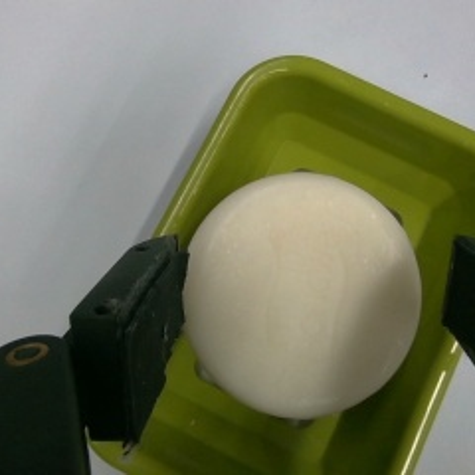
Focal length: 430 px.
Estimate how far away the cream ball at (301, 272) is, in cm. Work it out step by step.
Physical span: about 6.3 cm
Edges: (301, 173), (301, 418)
Apparent span = 418 - 173 = 245 px
Depth = focal length * physical span / apparent span = 430 * 6.3 / 245 = 11.1 cm
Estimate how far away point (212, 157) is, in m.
0.13
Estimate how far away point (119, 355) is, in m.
0.07
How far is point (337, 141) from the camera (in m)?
0.15
